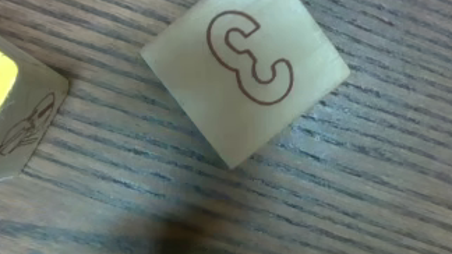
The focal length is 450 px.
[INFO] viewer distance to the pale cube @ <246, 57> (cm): 9
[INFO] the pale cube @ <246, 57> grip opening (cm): 3
